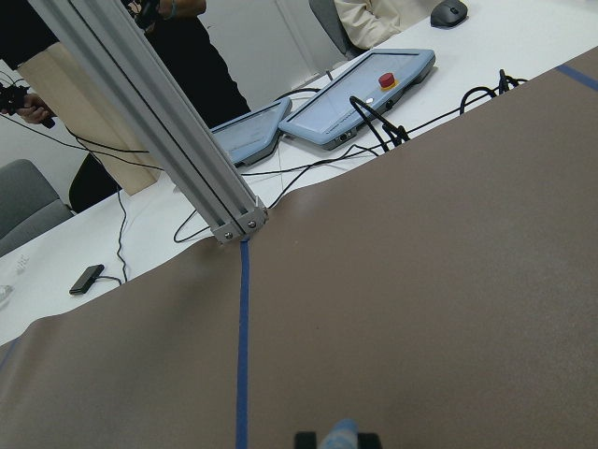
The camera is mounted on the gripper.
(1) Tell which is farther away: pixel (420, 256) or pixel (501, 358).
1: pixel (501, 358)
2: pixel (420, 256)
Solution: 2
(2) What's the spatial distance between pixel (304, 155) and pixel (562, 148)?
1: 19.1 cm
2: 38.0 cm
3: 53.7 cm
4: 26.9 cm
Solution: 3
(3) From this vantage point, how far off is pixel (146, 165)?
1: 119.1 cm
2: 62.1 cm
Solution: 1
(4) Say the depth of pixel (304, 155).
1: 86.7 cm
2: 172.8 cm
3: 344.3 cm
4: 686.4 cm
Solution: 1
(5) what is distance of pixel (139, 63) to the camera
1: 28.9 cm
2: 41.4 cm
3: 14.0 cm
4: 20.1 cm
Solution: 2
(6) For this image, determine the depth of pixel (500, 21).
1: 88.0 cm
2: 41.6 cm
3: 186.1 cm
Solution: 1
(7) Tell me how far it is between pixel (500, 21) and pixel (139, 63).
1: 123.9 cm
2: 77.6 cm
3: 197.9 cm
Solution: 2
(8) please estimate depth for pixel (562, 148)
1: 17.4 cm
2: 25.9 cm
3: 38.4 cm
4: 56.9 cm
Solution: 3
